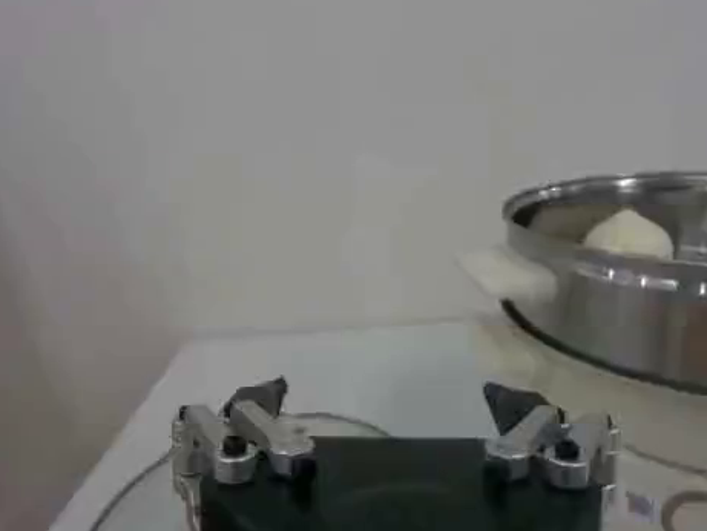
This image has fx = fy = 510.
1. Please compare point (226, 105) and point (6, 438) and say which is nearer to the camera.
Depth-wise, of point (226, 105) and point (6, 438), the nearer is point (226, 105).
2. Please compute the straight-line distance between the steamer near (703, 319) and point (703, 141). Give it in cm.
The distance from the steamer near (703, 319) to point (703, 141) is 48.2 cm.
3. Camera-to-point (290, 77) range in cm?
In this image, the depth of point (290, 77) is roughly 63.2 cm.
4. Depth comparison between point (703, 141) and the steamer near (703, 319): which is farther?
Out of point (703, 141) and the steamer near (703, 319), the one further from the camera is point (703, 141).
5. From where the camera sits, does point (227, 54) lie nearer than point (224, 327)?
Yes.
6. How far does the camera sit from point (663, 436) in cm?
Measured from the camera, point (663, 436) is 29.4 cm away.
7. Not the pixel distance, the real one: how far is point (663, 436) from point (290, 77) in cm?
The vector from point (663, 436) to point (290, 77) has a length of 54.3 cm.
